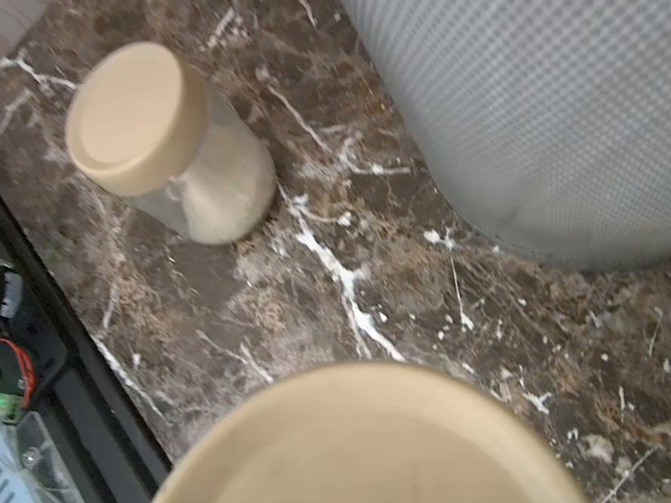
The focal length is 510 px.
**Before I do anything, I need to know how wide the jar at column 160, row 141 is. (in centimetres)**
Approximately 7.9 cm

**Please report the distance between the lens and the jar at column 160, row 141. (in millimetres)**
Approximately 269 mm

